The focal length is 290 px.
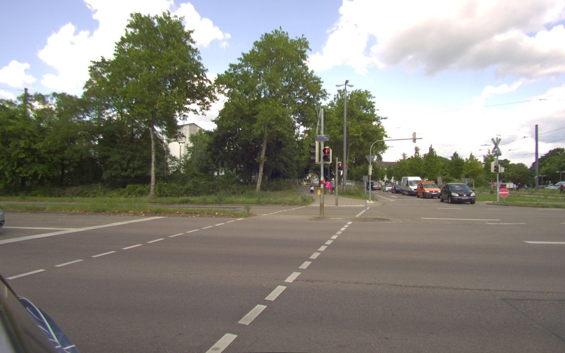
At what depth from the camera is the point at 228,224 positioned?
9947mm

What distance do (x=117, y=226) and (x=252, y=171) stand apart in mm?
26759

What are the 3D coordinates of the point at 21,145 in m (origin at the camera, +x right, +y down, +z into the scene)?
(-21.19, -2.38, 24.22)

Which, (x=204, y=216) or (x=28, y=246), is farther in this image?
(x=204, y=216)

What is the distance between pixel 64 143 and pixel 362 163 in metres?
59.7

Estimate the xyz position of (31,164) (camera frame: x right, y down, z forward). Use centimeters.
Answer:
(-2152, -95, 2560)

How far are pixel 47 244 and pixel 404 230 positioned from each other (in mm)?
9413

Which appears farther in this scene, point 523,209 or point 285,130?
point 285,130

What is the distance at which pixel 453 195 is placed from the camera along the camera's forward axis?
23013mm

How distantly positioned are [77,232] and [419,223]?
10881mm

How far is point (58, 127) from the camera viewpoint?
23.6 meters

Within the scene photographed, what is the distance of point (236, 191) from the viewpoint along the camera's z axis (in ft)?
94.7

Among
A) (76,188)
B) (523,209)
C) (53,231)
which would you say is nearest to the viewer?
(53,231)

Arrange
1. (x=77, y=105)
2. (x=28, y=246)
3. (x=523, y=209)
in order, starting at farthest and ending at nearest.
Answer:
(x=77, y=105) → (x=523, y=209) → (x=28, y=246)

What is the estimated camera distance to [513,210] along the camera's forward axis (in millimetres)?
16779

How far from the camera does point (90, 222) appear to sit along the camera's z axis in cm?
1052

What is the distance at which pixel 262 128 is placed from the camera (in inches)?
861

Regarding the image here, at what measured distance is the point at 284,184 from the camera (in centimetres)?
3498

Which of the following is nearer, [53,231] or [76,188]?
[53,231]

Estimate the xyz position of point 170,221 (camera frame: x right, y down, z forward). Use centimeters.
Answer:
(-394, 165, 1077)

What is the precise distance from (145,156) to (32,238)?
66.4 feet

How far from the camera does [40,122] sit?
85.6 feet

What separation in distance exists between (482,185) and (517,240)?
74667 mm
